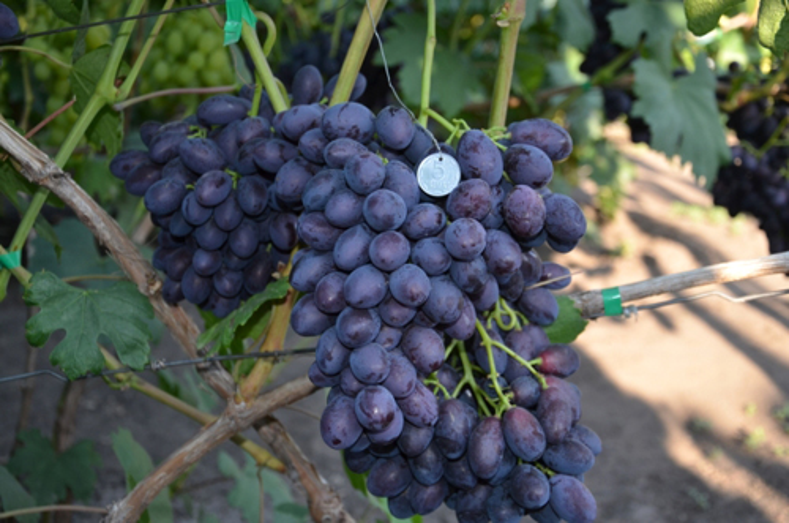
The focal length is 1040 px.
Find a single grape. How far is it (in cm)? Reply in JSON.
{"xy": [543, 136], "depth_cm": 56.5}
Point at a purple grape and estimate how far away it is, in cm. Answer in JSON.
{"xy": [340, 424], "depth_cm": 54.2}
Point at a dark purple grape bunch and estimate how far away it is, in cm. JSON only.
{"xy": [204, 204], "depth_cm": 59.7}
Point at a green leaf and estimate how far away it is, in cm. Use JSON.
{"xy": [682, 114], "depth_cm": 104.5}
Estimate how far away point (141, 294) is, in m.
0.643
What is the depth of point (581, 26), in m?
1.077
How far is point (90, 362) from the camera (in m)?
0.605
